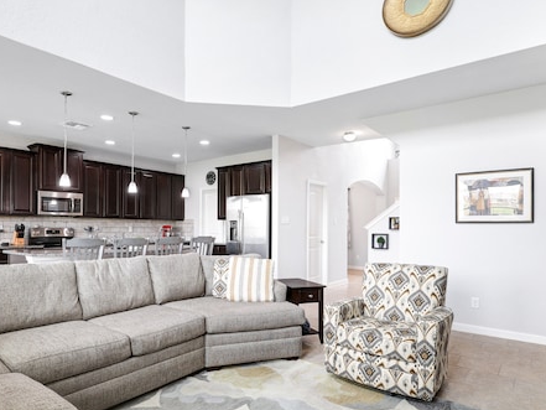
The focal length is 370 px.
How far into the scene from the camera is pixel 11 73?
3.34 meters

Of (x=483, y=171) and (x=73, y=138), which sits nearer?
(x=483, y=171)

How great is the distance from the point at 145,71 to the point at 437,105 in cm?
333

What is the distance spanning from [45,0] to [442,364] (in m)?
4.12

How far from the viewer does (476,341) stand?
396 cm

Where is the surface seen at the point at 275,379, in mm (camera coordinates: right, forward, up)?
(11, 2733, -1307)

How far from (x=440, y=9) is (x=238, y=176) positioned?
164 inches

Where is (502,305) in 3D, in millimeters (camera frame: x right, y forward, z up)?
(2435, 4176, -1086)

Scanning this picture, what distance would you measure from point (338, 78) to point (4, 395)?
3.89 m

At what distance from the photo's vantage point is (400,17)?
12.4 feet

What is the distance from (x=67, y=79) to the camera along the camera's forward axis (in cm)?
351

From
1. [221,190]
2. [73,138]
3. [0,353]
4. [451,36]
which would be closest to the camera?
[0,353]

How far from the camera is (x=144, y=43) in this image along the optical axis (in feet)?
12.3

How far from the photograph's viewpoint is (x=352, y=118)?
198 inches

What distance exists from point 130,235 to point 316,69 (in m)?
5.07

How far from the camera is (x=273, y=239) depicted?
19.3 feet

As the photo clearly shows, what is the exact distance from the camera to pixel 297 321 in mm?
3152

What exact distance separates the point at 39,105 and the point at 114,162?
10.3ft

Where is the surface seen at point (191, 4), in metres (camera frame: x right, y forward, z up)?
(-0.94, 4.23, 2.25)

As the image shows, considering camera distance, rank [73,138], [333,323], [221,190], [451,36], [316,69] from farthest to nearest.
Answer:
[221,190] > [73,138] > [316,69] > [451,36] > [333,323]

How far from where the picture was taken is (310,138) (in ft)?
20.0

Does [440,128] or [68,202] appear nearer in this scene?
[440,128]
